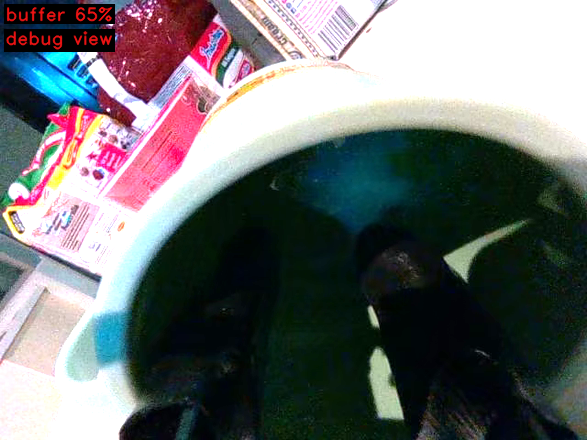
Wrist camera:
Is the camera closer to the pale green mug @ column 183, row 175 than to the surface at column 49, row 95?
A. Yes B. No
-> A.
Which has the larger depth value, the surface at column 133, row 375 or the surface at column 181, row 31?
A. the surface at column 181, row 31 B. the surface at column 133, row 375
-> A.
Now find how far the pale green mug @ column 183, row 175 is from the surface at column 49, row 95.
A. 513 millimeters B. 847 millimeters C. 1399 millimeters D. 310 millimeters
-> A.
